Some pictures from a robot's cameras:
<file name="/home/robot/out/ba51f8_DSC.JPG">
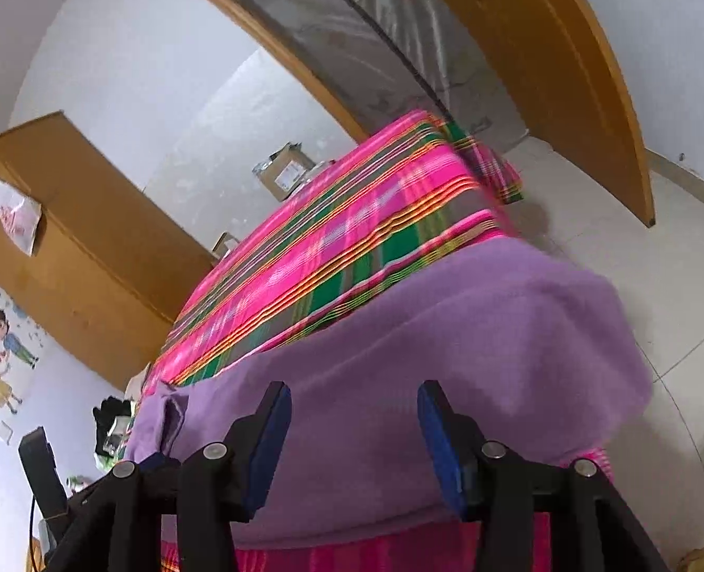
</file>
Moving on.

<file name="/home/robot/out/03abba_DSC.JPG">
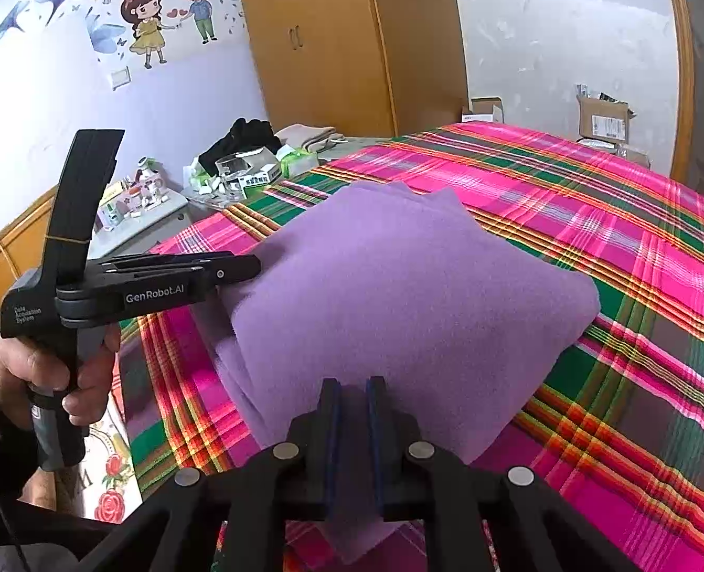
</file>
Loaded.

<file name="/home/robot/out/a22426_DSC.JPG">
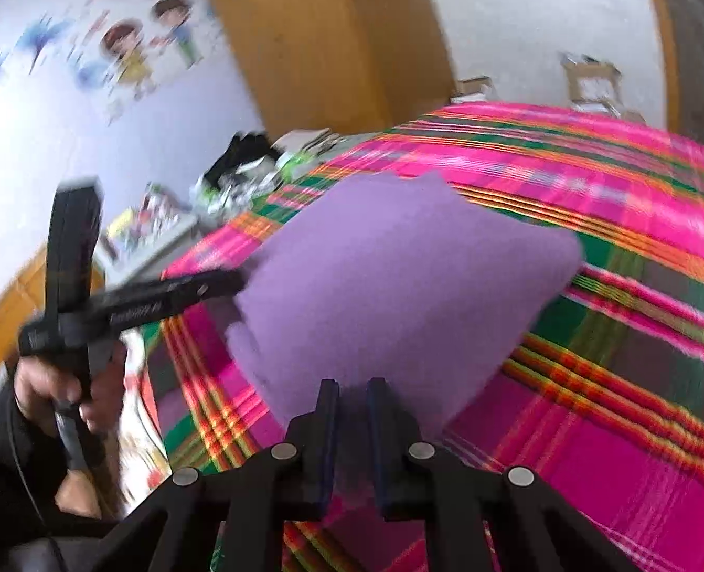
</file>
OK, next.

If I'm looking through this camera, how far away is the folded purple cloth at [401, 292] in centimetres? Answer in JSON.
{"answer_cm": 15.7}
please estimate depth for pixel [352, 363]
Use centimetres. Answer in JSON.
{"answer_cm": 13.8}
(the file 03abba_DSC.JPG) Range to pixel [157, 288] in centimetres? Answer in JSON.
{"answer_cm": 14.1}
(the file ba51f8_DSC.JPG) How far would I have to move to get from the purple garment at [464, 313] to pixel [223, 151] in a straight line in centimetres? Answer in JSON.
{"answer_cm": 150.0}
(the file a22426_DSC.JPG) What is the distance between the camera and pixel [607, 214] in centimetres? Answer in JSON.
{"answer_cm": 20.6}
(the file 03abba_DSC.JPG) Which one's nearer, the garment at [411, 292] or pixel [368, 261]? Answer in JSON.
{"answer": "garment at [411, 292]"}
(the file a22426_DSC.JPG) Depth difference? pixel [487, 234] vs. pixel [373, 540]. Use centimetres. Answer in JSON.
{"answer_cm": 6.2}
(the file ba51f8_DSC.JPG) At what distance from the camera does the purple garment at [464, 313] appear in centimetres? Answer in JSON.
{"answer_cm": 14.8}
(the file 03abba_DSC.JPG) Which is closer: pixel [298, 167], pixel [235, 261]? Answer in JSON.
{"answer": "pixel [235, 261]"}
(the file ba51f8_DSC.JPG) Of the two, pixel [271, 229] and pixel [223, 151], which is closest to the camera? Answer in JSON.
{"answer": "pixel [271, 229]"}
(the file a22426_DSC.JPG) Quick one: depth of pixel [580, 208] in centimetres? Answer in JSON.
{"answer_cm": 22.3}
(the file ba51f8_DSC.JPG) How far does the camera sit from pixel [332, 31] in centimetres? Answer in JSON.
{"answer_cm": 122.7}
